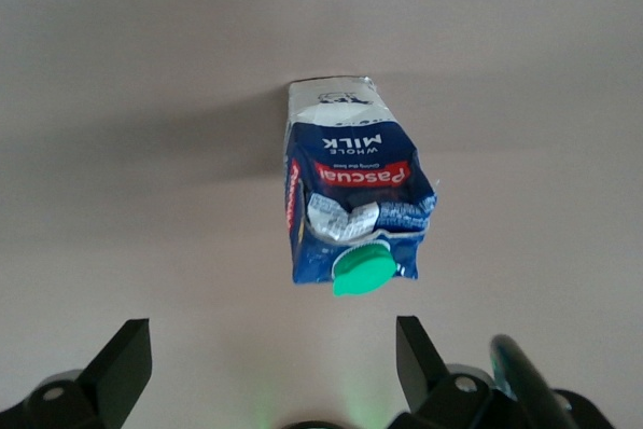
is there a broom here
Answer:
No
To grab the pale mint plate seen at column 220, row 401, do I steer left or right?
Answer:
I'd need a view that shows the pale mint plate, and this one doesn't.
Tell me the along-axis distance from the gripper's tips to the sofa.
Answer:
I can't spot any sofa.
